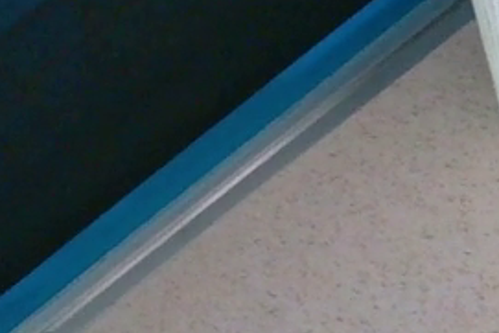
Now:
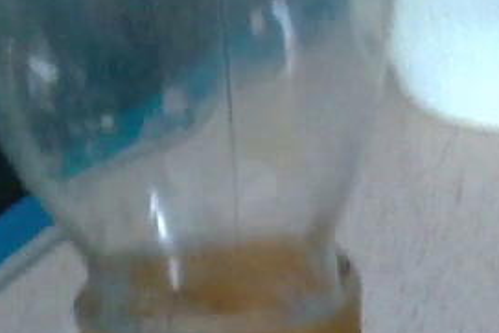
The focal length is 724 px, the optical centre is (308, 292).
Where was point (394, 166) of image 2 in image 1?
[493, 234]
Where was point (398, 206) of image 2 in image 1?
[498, 285]
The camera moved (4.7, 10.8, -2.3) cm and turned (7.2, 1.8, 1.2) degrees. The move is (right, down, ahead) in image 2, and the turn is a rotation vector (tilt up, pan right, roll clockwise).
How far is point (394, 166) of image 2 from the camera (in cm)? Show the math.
Same point in image 1: (493, 234)
Lens distortion: small
Without the rotation = (493, 234) rotated by (-7.2, -1.8, -1.2) degrees = (468, 322)
Shift in y = 322 - 166 = 156 px
Pixels from centre = 322 - 292 = 30 px
Depth = (focal length · move down - pixels from centre · move ahead) / shift = (724 · 10.8 - 30 · (-2.3)) / 156 = (7819.2 - (-69)) / 156 = 7888.2 / 156 = 50.6 cm
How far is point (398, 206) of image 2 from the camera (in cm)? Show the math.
Same point in image 1: (498, 285)
Lens distortion: small
Without the rotation = (498, 285) rotated by (-7.2, -1.8, -1.2) degrees = (476, 372)
Shift in y = 372 - 206 = 166 px
Pixels from centre = 372 - 292 = 80 px
Depth = (focal length · move down - pixels from centre · move ahead) / shift = (724 · 10.8 - 80 · (-2.3)) / 166 = (7819.2 - (-184)) / 166 = 8003.2 / 166 = 48.2 cm
